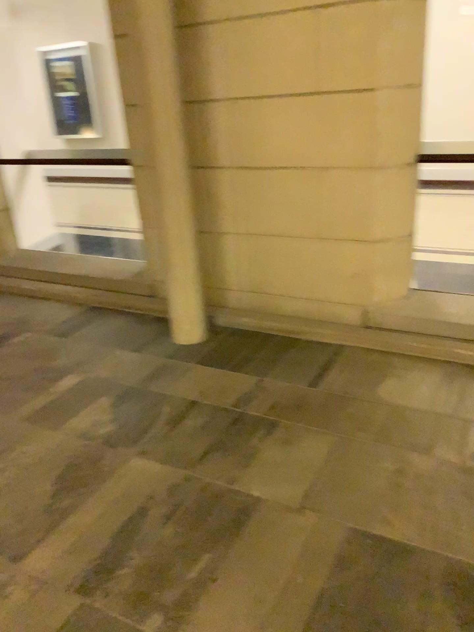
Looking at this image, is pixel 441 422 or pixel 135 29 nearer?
pixel 441 422

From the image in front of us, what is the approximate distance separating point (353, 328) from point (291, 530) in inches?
60.7

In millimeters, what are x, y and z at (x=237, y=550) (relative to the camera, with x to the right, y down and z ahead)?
(3, 779, 1696)

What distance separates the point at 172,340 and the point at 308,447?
49.0 inches

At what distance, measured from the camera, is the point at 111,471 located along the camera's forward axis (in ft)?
6.90

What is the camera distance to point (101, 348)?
10.3 feet

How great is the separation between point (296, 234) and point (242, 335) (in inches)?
27.4

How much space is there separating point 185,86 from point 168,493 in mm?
2362

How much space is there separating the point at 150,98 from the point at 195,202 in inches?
33.9

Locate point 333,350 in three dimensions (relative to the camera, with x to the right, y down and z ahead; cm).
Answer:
(54, 23, 290)

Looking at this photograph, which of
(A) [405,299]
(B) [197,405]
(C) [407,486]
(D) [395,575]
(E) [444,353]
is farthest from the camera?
(A) [405,299]

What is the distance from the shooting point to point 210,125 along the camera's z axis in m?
3.19

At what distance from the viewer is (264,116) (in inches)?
118

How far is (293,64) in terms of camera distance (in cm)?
279

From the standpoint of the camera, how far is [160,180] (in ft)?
9.37

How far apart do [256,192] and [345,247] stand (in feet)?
2.09

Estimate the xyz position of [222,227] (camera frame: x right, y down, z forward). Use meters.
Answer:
(-0.09, -0.53, 3.42)

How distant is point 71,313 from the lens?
369 centimetres

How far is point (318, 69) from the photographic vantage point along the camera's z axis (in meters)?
2.74

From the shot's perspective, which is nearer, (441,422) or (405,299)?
(441,422)

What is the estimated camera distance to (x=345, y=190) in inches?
115

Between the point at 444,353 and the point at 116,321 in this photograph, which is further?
the point at 116,321

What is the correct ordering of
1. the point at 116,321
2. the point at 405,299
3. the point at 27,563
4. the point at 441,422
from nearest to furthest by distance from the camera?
the point at 27,563 < the point at 441,422 < the point at 405,299 < the point at 116,321
